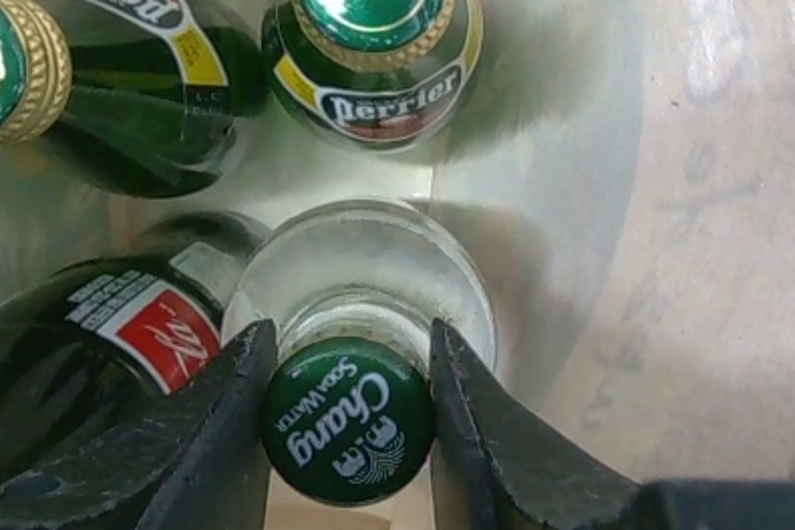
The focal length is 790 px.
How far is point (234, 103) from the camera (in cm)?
22.5
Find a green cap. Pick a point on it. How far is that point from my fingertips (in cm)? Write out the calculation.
Where the fingertips would meet: pixel (351, 344), depth ~ 14.9 cm
Green cap: pixel (375, 402), depth ~ 10.2 cm
Forward = object depth - fingertip depth = 10.2 - 14.9 = -4.7 cm
Right of the fingertips ~ 0.5 cm
Down from the fingertips ~ 0.2 cm
Total distance = sqrt(forward**2 + right**2 + down**2) = sqrt((-4.7)**2 + 0.5**2 + 0.2**2) = 4.7 cm
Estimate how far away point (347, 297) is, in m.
0.155
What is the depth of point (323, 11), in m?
0.127
